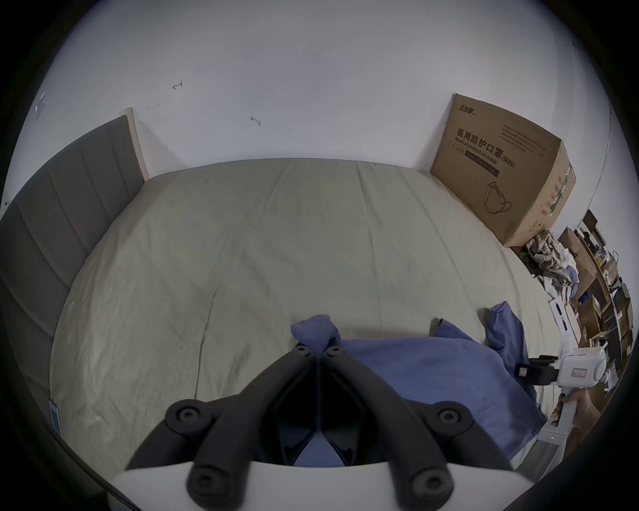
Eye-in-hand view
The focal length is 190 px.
From the viewpoint of this photo, the point at 384,163 is 85.1 cm away.
Looking at the point at 425,132 and the point at 468,255, the one further back is the point at 425,132.
From the camera's viewpoint, the farther of the point at 232,284 and the point at 341,380 is the point at 232,284.
In camera coordinates, the point at 211,195 has a depth of 49.3 cm.
